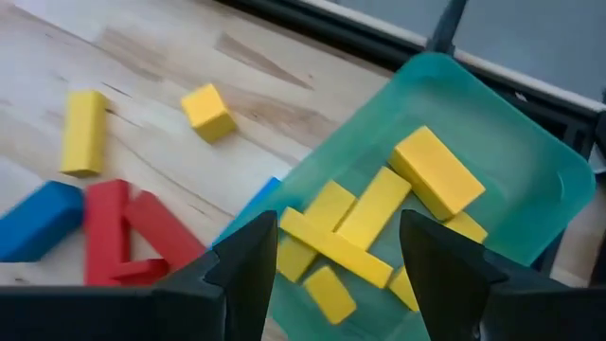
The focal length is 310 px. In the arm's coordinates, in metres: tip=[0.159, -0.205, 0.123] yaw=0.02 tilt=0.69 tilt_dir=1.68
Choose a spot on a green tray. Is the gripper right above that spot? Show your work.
Green tray: at (530, 170)
Where the gripper would land: (335, 250)
Offset right in the image: about 0.143 m
Offset up in the image: about 0.055 m
Image right, in the arm's axes = (cos(yaw), sin(yaw)) = (cos(0.02), sin(0.02)) = (1.000, 0.020)
Image up, in the arm's axes = (-sin(yaw), cos(yaw)) = (-0.020, 1.000)
Move = offset right * image right + offset up * image up = 0.143 * (1.000, 0.020) + 0.055 * (-0.020, 1.000) = (0.142, 0.058) m
Goal = tip + move = (0.159, -0.205) + (0.142, 0.058) = (0.301, -0.147) m
Length of the move = sqrt(0.142^2 + 0.058^2) = 0.153 m
Lined up (within 0.02 m)? 0.153 >= 0.02, so no
